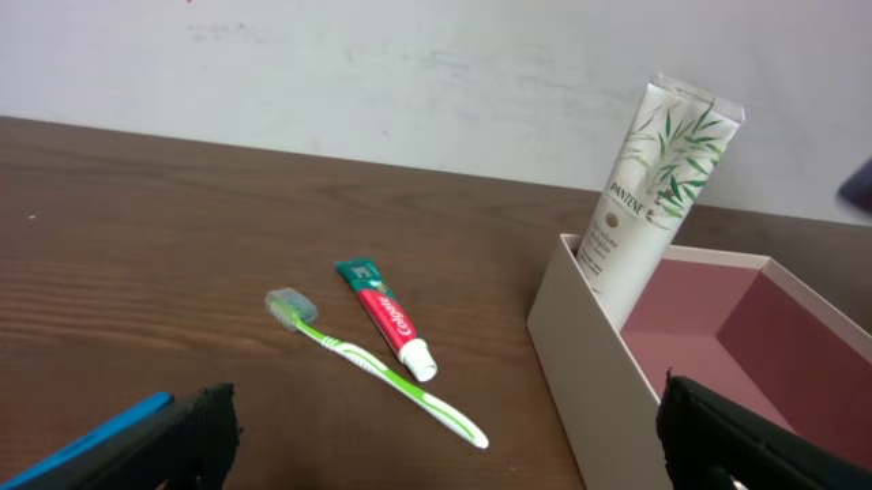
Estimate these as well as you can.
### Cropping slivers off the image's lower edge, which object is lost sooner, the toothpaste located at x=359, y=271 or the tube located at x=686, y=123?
The toothpaste

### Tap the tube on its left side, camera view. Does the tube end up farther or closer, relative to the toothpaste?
Farther

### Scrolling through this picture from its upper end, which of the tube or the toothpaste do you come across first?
The tube

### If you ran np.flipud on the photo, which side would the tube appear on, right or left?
Right

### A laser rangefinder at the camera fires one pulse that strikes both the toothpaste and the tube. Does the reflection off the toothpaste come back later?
Yes

